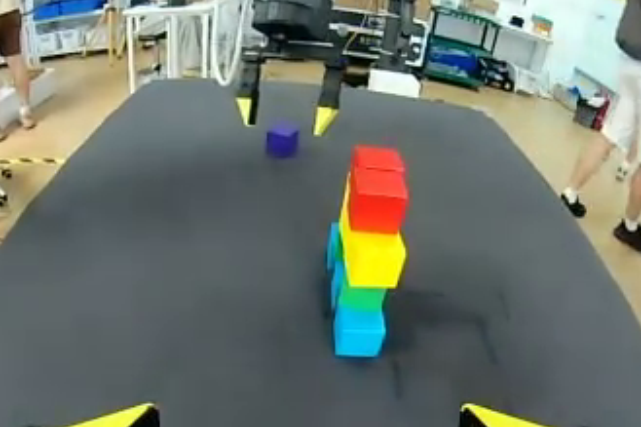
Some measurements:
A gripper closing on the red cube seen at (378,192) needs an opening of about 1.3 inches.
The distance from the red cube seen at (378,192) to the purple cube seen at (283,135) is 11.0 inches.
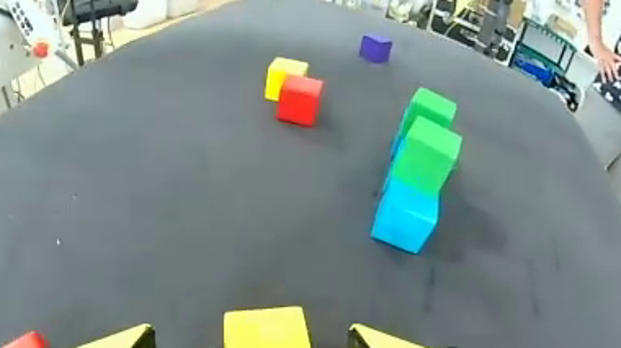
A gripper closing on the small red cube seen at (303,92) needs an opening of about 1.2 inches.
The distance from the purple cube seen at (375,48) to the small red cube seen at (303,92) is 8.2 inches.
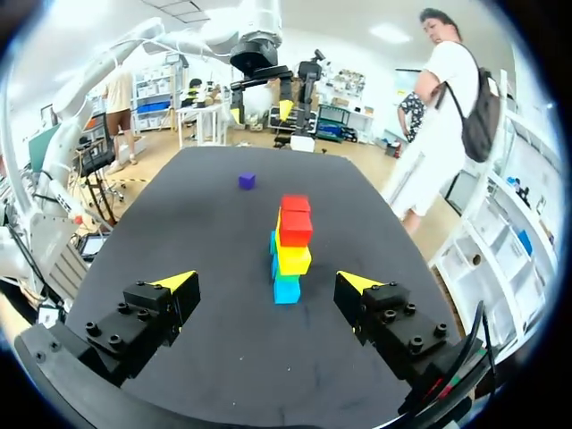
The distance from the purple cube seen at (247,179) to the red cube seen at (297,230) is 11.2 inches.
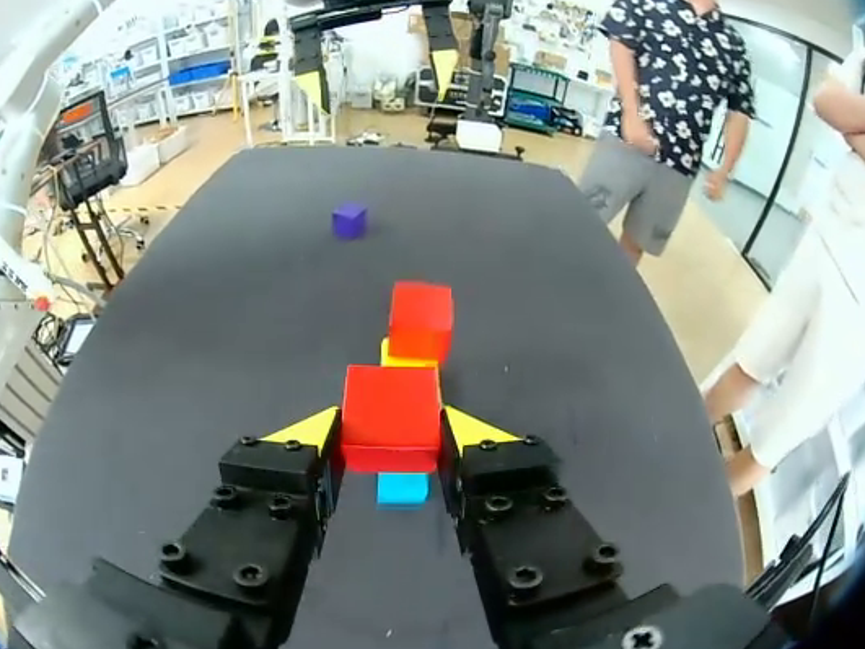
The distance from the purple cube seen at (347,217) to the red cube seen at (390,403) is 12.7 inches.
